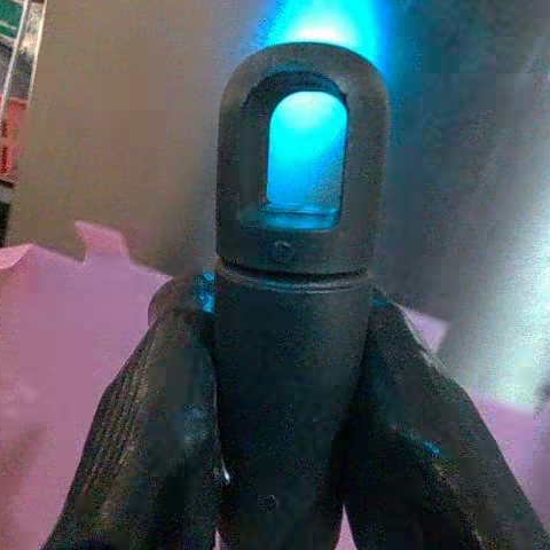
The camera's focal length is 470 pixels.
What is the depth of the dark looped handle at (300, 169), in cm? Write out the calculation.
True span ≈ 3.0 cm
Endpoints: (296, 273), (307, 43)
Span in pixels = √((307 − 296)² + (273 − 43)²) = 230 px
Depth = focal length × true span / span in pixels = 470 × 3.0 / 230 = 6.1 cm
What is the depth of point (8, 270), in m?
0.35
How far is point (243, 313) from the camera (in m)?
0.06
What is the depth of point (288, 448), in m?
0.07
